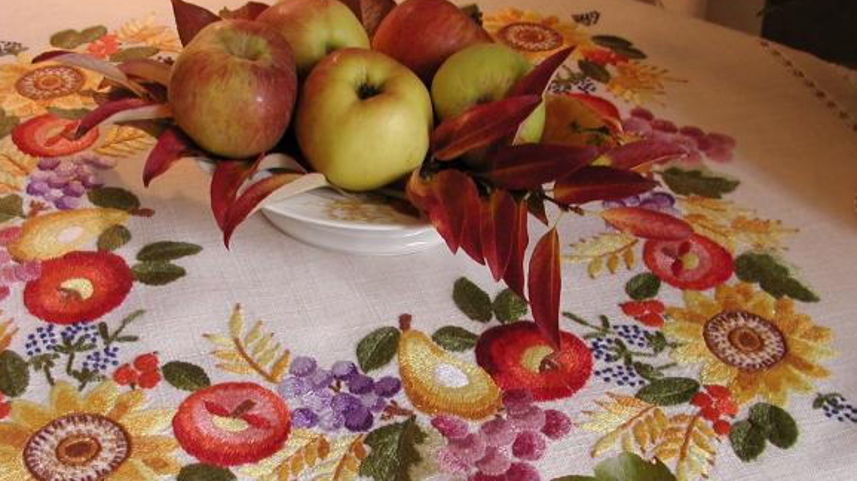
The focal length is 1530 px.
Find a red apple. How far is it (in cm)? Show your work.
Location: (235, 88)
Edges: (223, 156), (245, 20)
Size in pixels = √((245 − 223)² + (156 − 20)²) = 138 px
True size ≈ 7.4 cm
Depth = focal length × true size / size in pixels = 1530 × 7.4 / 138 = 82.0 cm
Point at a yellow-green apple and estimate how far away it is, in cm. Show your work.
Location: (363, 119)
Edges: (336, 51), (388, 183)
Size in pixels = √((388 − 336)² + (183 − 51)²) = 142 px
True size ≈ 7.6 cm
Depth = focal length × true size / size in pixels = 1530 × 7.6 / 142 = 81.9 cm
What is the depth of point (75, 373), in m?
0.775
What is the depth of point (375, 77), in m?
0.822
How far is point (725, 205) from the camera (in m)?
0.925
